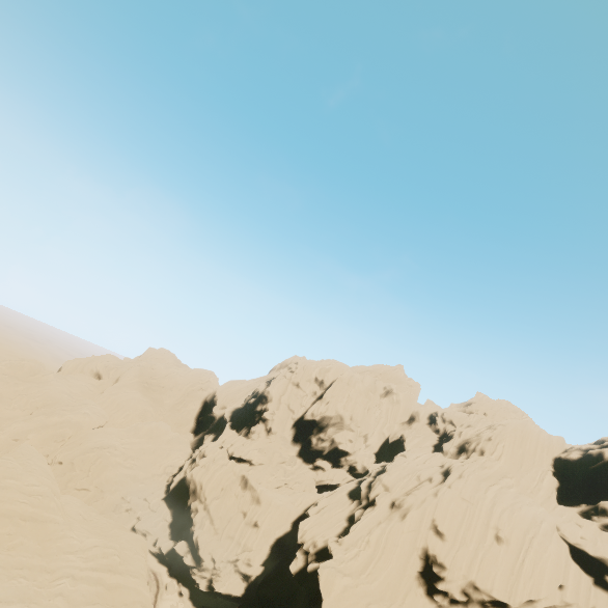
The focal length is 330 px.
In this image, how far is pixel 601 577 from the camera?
107 feet

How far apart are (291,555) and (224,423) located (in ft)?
97.9

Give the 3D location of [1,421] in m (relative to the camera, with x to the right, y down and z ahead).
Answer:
(-51.60, 20.58, 57.10)

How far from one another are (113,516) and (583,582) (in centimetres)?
6273

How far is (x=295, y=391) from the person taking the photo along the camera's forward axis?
58578 millimetres

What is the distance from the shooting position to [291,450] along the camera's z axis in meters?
59.3

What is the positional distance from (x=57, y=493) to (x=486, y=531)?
47.1 metres

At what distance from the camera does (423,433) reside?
196ft

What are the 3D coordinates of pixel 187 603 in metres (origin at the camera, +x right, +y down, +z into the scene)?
(-16.26, 42.22, 46.24)

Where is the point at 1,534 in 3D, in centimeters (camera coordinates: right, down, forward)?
(-2650, 2049, 2924)

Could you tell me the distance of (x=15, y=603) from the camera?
25.5 meters

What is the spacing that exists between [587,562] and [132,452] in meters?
67.2

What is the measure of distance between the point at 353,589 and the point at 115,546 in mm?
24838

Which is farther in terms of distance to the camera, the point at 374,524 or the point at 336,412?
the point at 336,412

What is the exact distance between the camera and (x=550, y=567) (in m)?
31.7

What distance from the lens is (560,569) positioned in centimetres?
3193

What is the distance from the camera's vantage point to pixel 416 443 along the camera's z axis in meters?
56.6

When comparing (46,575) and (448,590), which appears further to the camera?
(448,590)

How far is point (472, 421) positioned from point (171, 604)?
52.3 meters

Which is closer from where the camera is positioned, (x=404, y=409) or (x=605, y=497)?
(x=605, y=497)

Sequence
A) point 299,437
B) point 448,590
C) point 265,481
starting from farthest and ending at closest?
1. point 299,437
2. point 265,481
3. point 448,590

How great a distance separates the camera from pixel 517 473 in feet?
140

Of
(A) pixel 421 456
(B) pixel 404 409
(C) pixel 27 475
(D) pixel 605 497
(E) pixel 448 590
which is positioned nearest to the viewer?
(E) pixel 448 590
